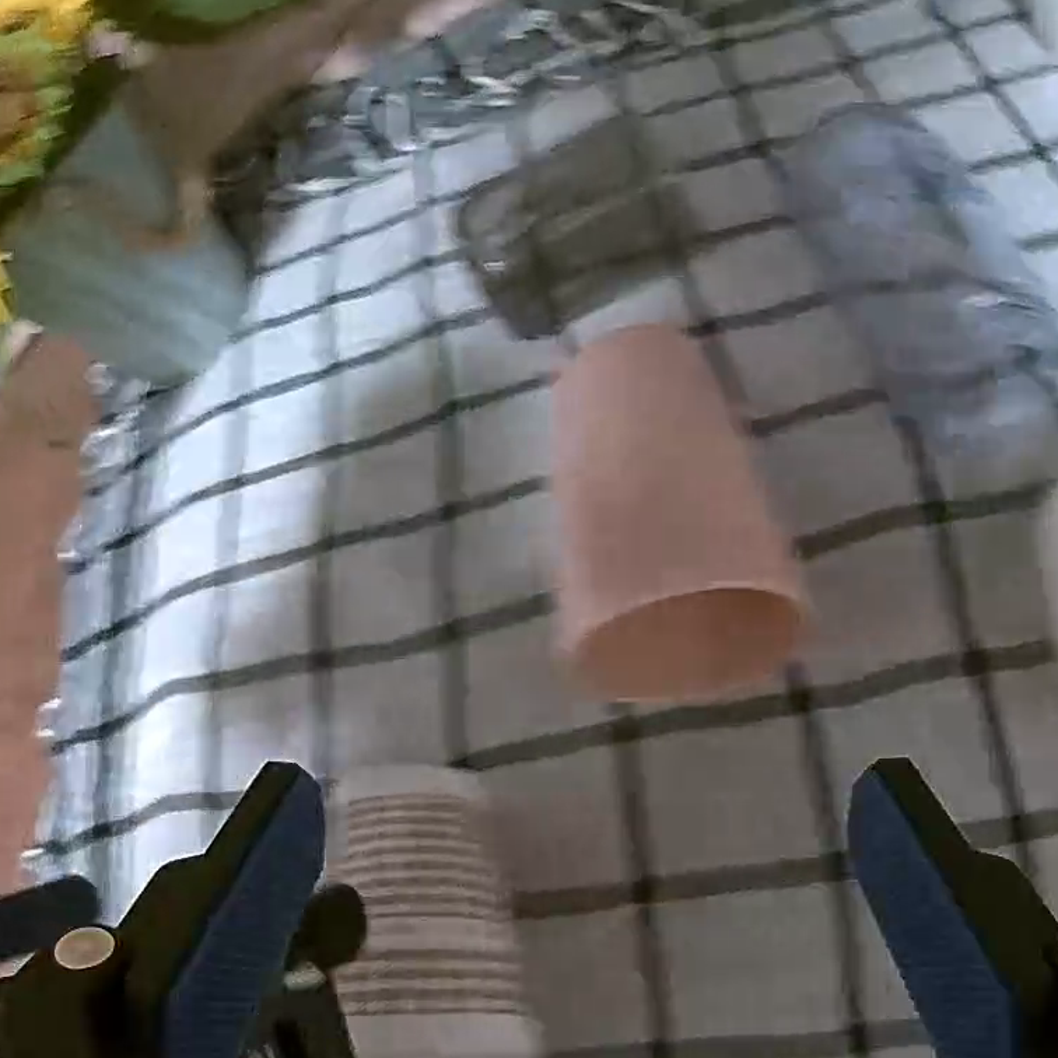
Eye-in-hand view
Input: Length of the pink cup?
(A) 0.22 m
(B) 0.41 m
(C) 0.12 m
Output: (C) 0.12 m
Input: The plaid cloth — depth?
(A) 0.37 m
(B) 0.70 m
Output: (A) 0.37 m
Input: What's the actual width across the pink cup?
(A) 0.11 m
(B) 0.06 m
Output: (B) 0.06 m
